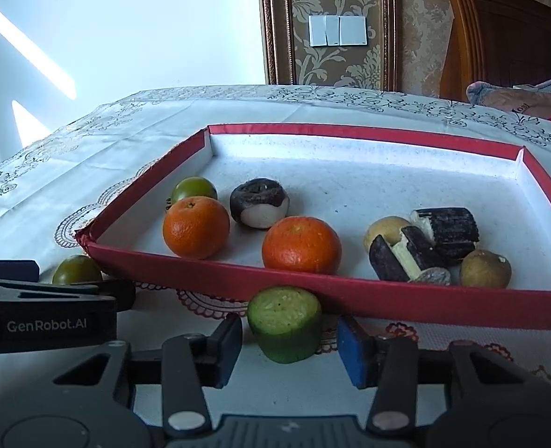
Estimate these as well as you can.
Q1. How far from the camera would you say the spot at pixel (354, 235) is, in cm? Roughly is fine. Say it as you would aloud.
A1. twenty-three centimetres

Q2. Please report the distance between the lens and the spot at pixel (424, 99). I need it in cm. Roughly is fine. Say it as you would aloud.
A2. fifty-two centimetres

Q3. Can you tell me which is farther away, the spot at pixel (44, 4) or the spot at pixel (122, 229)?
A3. the spot at pixel (44, 4)

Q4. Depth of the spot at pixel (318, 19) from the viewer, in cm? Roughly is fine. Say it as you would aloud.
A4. eighty-three centimetres

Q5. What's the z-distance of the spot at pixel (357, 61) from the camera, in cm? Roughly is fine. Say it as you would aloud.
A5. ninety-two centimetres

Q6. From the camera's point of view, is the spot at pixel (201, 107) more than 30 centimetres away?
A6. yes

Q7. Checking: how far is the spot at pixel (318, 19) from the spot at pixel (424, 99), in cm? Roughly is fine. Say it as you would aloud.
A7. forty-eight centimetres

